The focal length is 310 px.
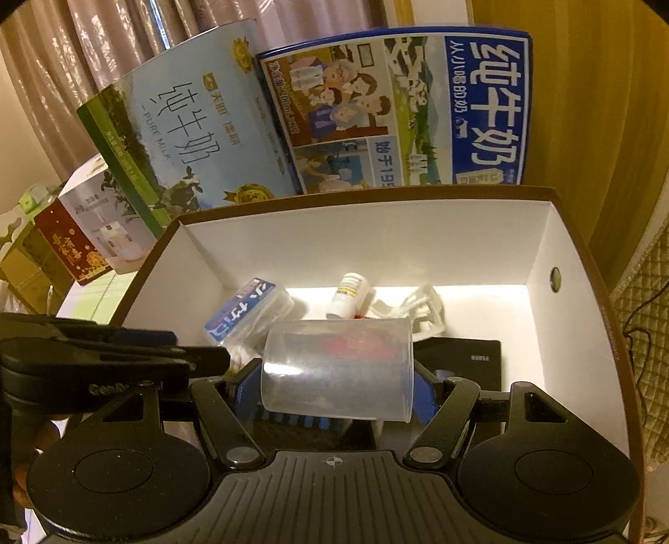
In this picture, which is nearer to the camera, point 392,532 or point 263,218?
point 392,532

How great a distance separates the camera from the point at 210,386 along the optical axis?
89 millimetres

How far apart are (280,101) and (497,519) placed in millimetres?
354

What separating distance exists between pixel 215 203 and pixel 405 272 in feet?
0.760

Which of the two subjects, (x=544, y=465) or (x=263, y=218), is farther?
(x=263, y=218)

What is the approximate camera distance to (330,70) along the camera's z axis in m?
0.254

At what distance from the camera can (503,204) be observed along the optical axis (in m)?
0.207

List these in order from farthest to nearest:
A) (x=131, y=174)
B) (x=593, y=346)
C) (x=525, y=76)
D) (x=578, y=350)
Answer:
(x=131, y=174) > (x=525, y=76) > (x=578, y=350) > (x=593, y=346)

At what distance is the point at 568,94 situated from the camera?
289mm

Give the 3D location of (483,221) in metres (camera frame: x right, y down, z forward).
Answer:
(0.119, -0.053, 0.224)

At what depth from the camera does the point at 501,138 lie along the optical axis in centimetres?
27.8

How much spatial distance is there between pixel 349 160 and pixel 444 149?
0.109 meters

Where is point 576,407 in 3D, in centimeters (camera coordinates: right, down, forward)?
(16.1, 7.8, 14.9)

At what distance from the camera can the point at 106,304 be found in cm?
40.6

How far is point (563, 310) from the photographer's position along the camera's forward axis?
18.6 cm

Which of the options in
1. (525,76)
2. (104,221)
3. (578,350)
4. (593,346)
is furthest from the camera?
(104,221)

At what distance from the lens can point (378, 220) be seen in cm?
24.5

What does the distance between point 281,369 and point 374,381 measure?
0.130 feet

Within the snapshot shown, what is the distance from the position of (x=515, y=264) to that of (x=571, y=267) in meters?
0.082

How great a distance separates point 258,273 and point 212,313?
0.072m

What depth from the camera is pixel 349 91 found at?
0.888ft

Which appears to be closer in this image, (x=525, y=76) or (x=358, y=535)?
(x=358, y=535)

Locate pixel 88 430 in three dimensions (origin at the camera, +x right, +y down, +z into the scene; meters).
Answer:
(-0.058, 0.033, 0.051)
